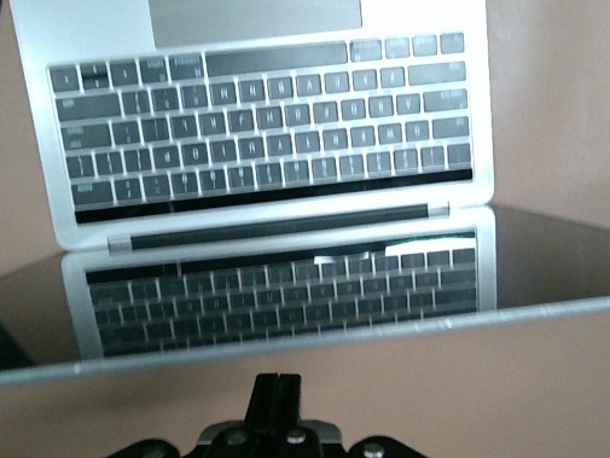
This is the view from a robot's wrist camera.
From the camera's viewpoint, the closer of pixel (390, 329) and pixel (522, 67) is pixel (390, 329).
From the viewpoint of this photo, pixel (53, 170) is 0.305 m away.
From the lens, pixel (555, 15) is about 0.315 m away.
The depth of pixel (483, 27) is 0.308 m.
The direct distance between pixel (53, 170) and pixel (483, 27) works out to 0.300 m.
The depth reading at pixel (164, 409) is 0.343 m.
